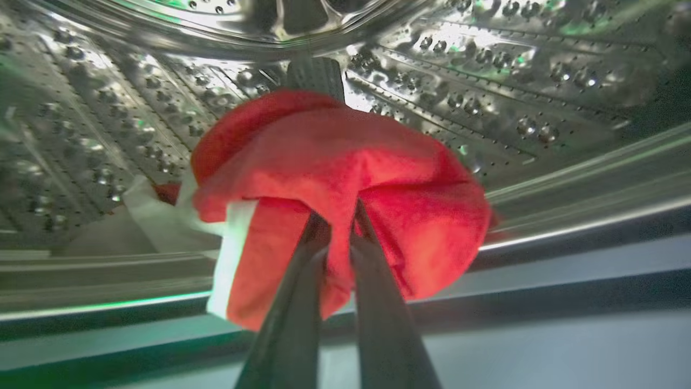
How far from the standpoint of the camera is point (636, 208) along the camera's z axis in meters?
0.11

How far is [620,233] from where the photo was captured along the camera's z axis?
11.0 cm

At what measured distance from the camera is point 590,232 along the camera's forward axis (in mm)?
115

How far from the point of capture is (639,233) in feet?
0.35

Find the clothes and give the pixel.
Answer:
[324, 162]

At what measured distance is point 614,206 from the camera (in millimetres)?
111
